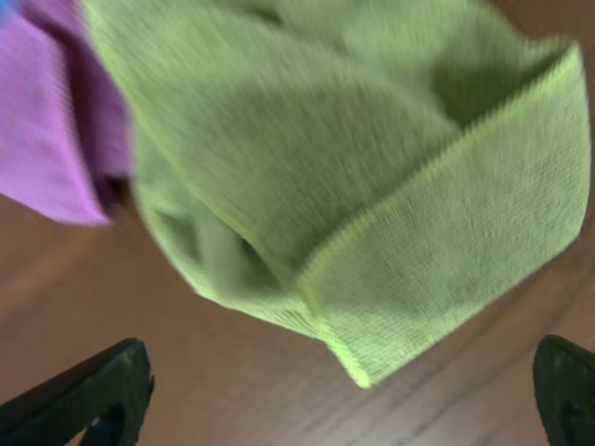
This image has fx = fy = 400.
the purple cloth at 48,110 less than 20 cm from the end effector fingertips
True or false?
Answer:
True.
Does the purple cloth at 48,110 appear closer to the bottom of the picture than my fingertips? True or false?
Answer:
False.
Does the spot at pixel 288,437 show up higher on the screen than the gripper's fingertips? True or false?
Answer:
False.
